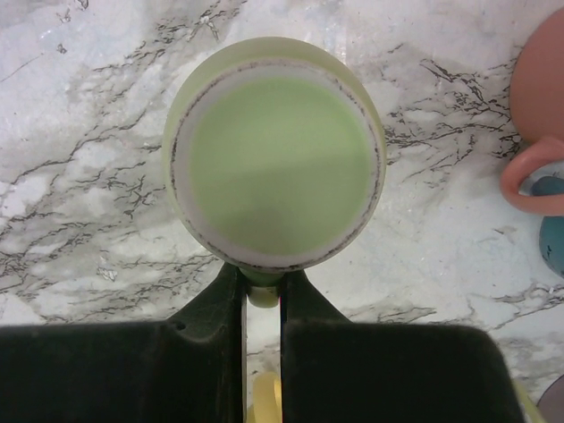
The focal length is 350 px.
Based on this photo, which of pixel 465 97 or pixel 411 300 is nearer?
pixel 465 97

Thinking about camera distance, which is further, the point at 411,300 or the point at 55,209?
the point at 411,300

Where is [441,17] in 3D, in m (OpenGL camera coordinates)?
(0.080, 0.098, -0.174)

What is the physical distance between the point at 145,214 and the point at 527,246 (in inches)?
9.28

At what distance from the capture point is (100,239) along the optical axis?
203 mm

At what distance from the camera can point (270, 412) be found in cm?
19.5

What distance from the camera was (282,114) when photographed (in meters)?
0.089

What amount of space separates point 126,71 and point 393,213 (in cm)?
16.4

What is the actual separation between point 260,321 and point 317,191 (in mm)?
153

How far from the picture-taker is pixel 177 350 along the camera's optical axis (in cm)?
4.4

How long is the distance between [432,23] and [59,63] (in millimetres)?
187

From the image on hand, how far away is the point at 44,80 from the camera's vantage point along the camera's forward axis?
0.174 m

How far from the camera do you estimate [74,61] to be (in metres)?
0.172

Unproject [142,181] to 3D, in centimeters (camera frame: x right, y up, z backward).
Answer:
(-7.7, 1.6, -19.4)

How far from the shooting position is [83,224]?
0.655 ft

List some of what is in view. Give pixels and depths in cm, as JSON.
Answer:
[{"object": "green mug", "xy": [274, 153], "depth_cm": 9.3}]

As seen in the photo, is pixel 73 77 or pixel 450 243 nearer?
pixel 73 77

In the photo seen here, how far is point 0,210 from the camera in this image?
195 mm
